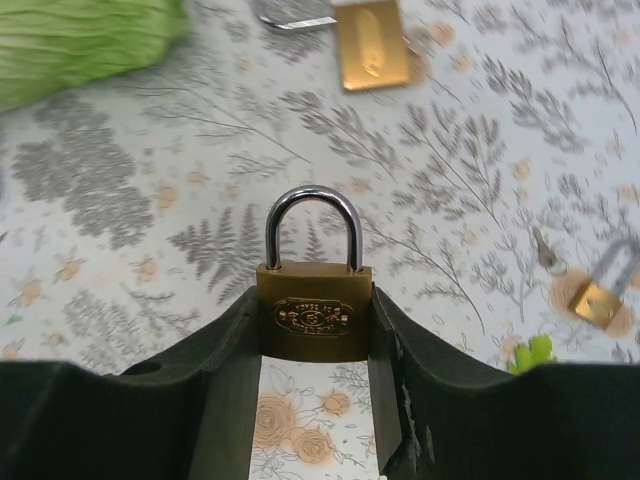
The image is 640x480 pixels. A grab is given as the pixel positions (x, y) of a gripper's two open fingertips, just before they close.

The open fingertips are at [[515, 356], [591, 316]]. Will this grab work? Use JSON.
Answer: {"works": false, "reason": "finger_hits_object"}

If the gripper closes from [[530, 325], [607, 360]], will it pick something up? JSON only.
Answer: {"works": false, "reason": "misses"}

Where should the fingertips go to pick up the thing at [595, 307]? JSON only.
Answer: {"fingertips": [[564, 287], [621, 319]]}

